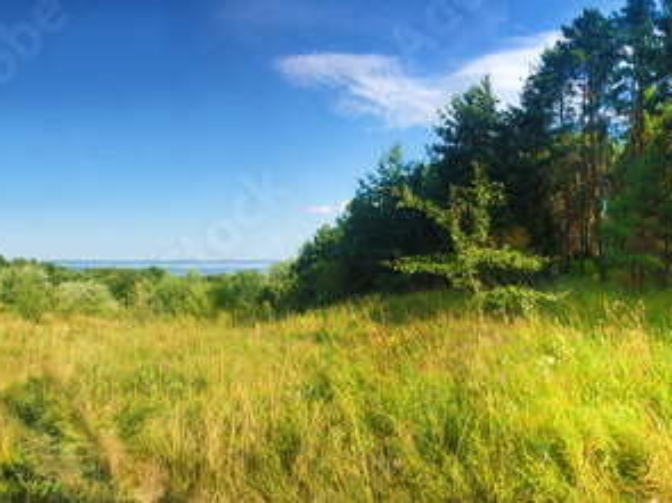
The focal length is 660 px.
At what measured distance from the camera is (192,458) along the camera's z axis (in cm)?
490

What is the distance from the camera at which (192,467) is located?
4788 millimetres

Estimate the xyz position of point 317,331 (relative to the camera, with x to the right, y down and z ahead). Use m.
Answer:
(-0.44, 1.49, 12.31)

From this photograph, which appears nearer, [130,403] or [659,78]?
[130,403]

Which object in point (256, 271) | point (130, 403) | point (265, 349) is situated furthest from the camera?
point (256, 271)

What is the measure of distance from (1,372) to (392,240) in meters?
21.7

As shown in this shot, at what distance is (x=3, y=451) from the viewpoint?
16.8ft

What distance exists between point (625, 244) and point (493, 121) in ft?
27.4

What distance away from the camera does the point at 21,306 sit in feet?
52.6

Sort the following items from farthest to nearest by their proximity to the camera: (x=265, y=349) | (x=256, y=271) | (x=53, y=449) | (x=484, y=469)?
1. (x=256, y=271)
2. (x=265, y=349)
3. (x=53, y=449)
4. (x=484, y=469)

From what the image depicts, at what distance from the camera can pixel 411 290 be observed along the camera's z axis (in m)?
27.3

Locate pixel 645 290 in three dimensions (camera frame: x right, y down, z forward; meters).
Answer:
(8.17, 1.05, 18.53)

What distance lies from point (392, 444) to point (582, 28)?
23866 millimetres

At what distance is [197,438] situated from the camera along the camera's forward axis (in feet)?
17.1

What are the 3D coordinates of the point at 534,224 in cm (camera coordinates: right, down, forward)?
(757, -106, 2676)

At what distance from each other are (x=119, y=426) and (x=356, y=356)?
9.84ft

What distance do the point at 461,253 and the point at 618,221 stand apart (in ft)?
39.4

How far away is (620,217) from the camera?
19.9 metres

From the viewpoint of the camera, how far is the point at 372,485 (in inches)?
165

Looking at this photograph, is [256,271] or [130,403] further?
[256,271]

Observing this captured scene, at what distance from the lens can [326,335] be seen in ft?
36.8

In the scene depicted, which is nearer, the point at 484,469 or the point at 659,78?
the point at 484,469

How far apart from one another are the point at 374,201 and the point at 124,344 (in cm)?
2225
